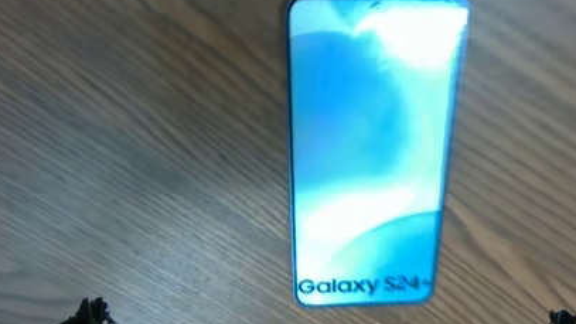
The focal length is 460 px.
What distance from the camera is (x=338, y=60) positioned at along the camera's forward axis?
0.198 meters

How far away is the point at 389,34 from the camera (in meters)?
0.194

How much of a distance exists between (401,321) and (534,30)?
170 millimetres

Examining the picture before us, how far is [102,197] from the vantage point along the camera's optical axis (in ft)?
0.766

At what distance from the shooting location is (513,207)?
232 millimetres

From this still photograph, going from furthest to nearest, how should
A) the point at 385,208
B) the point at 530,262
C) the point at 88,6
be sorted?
the point at 530,262
the point at 385,208
the point at 88,6

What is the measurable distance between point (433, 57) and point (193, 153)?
4.69 inches

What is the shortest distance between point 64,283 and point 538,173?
25.5 cm

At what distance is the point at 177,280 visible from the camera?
0.251 metres

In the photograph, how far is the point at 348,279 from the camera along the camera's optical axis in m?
0.239

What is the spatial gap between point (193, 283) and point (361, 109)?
0.130 metres

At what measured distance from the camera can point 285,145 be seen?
222 millimetres

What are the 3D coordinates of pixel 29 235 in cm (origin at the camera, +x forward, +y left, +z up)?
(24.2, 12.9, -3.7)

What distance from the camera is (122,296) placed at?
25.4 cm

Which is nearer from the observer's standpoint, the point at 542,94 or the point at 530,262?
the point at 542,94

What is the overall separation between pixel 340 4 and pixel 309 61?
2.6 centimetres

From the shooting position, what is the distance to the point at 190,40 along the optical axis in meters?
0.206

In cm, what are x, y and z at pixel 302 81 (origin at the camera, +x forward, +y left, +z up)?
(20.3, -0.7, 3.5)

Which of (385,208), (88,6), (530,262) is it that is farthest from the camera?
(530,262)

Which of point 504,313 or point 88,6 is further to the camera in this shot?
point 504,313

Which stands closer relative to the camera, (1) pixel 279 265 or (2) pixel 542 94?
(2) pixel 542 94

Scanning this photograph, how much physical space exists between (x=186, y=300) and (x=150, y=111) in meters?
0.106

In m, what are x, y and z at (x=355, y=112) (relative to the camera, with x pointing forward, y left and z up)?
(0.207, -0.031, 0.022)
